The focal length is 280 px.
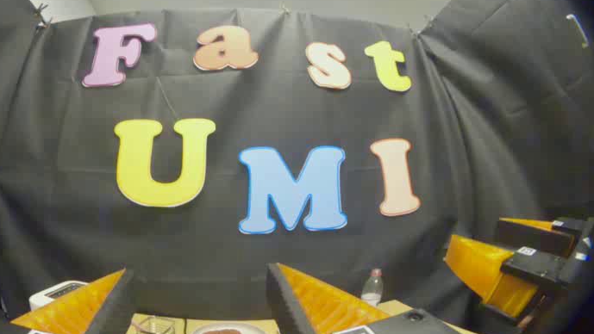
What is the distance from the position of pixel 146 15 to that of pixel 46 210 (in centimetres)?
109.4

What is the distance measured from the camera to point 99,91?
32.35 inches

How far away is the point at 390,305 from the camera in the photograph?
880 mm

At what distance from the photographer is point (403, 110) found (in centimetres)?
114.8

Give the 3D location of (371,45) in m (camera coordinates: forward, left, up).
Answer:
(1.202, -0.410, 0.636)

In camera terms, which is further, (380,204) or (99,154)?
(380,204)

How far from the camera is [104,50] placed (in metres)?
0.861

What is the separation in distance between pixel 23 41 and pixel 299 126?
1.329 metres

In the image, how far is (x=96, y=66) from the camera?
0.839m

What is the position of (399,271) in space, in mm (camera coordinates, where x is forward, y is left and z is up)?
(966, -437, -449)

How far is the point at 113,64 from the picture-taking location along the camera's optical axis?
863 millimetres

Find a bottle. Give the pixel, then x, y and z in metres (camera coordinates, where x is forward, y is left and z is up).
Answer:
[372,285], at (0.777, -0.269, -0.408)

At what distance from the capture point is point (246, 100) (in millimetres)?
979

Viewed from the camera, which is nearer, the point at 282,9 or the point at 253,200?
the point at 253,200

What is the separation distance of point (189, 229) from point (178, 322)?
374 millimetres

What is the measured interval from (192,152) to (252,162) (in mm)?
207

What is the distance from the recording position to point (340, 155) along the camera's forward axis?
1.021 m

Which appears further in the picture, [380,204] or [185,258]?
[380,204]
